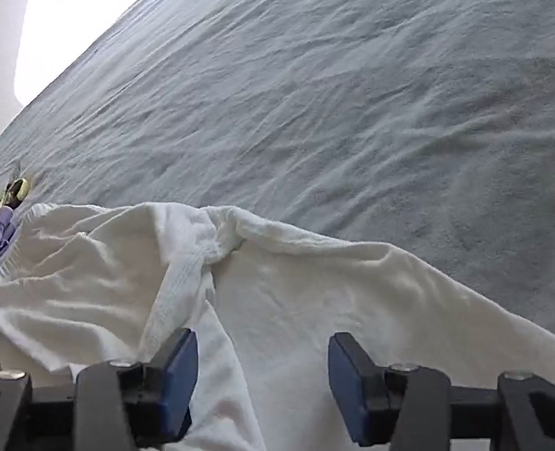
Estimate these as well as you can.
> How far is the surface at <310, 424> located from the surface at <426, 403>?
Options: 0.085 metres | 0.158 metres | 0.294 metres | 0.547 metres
0.085 metres
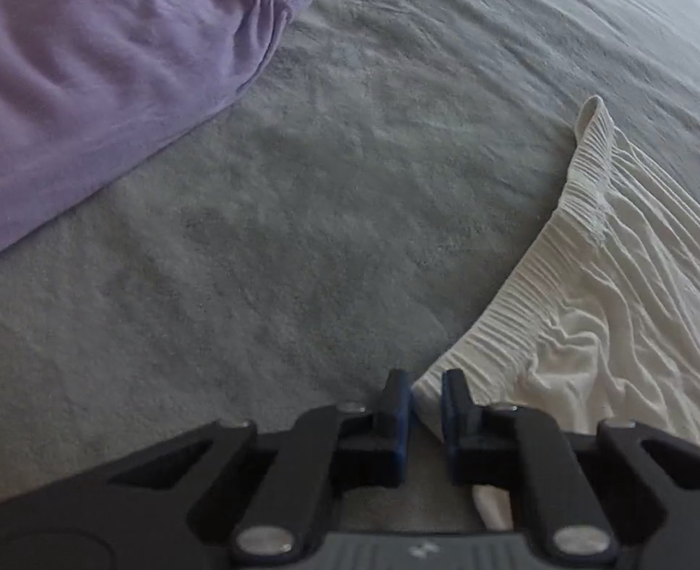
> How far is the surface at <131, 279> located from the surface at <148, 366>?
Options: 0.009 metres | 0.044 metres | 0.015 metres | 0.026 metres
0.026 metres
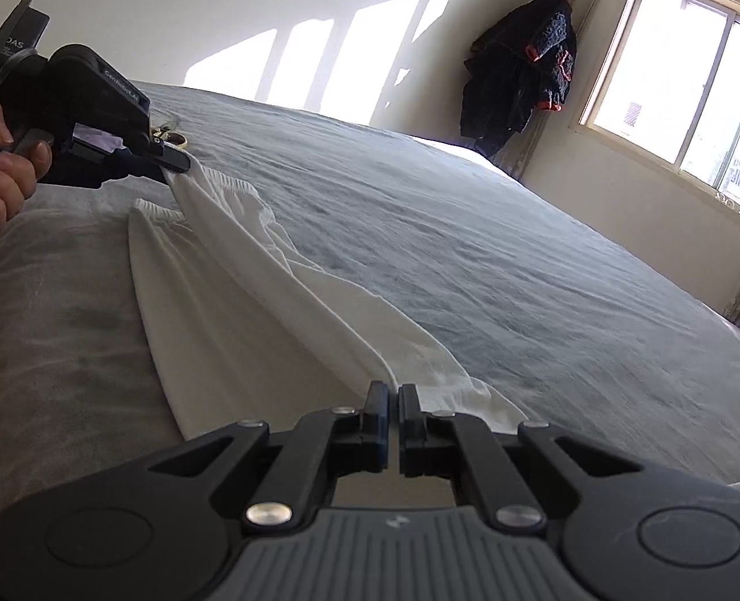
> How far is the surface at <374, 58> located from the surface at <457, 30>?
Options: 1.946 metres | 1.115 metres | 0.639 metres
0.639 metres
